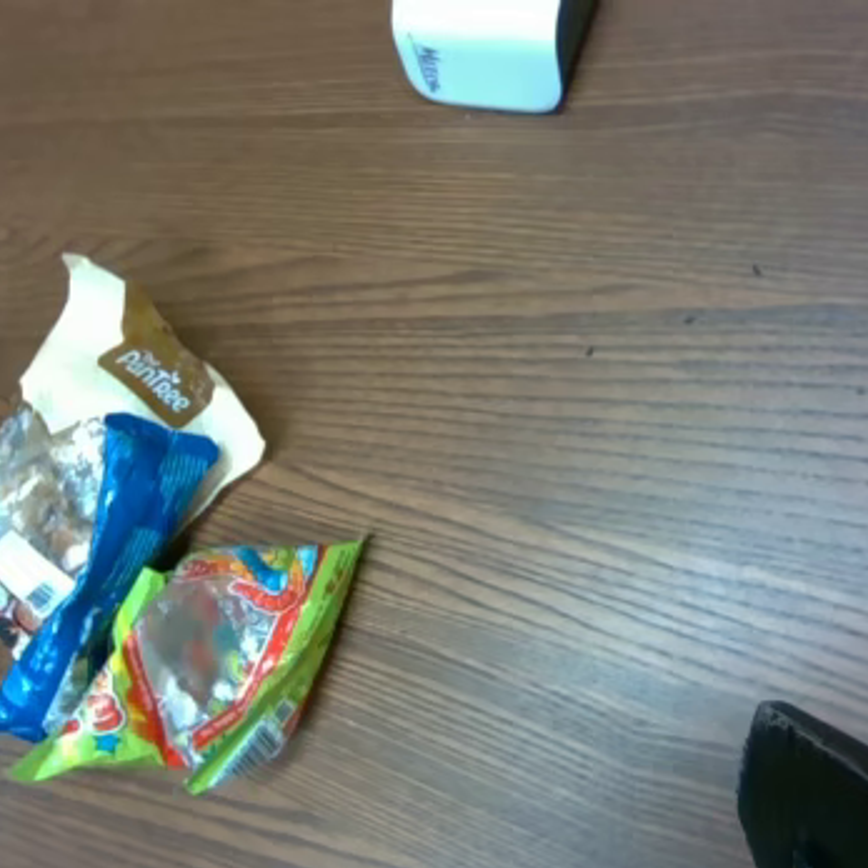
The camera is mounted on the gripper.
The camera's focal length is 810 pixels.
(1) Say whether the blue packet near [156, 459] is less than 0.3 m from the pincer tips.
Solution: no
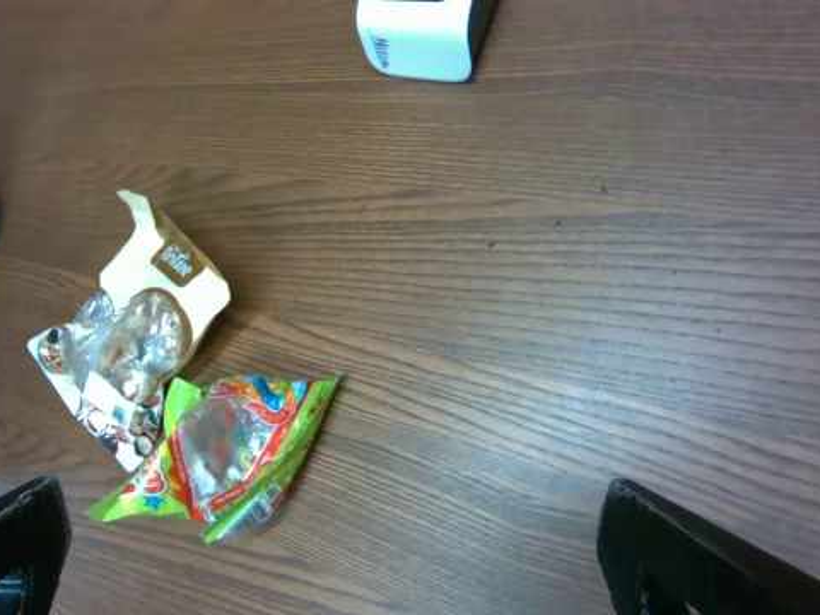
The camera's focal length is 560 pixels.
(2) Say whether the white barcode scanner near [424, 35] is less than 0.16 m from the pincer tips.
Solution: no
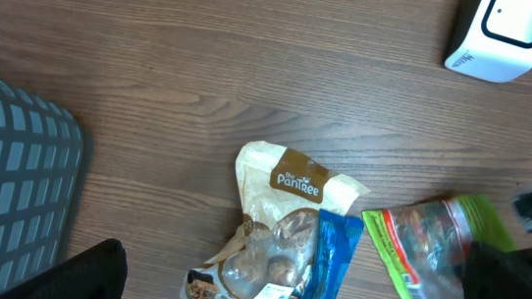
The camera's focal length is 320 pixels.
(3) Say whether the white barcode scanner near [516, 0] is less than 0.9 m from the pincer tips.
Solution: yes
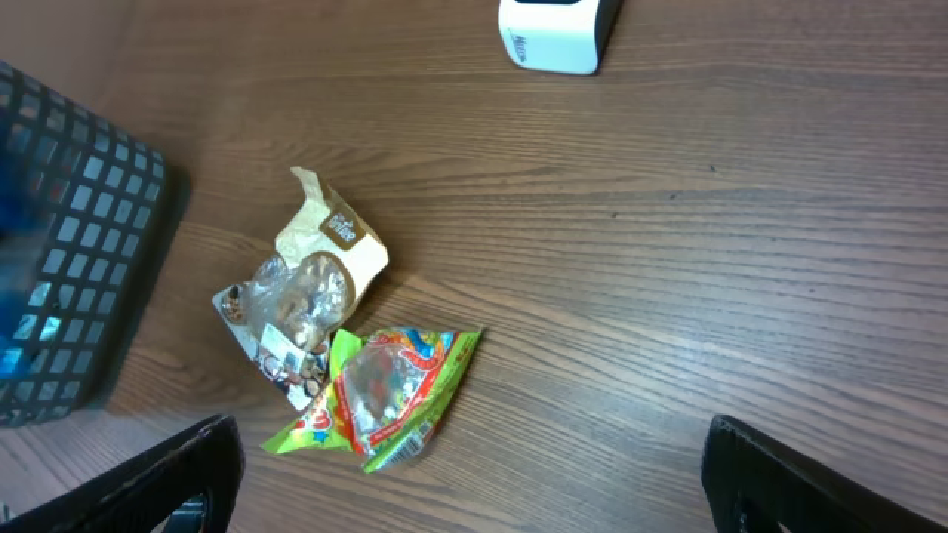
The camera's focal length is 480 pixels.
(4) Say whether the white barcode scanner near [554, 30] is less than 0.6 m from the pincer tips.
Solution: yes
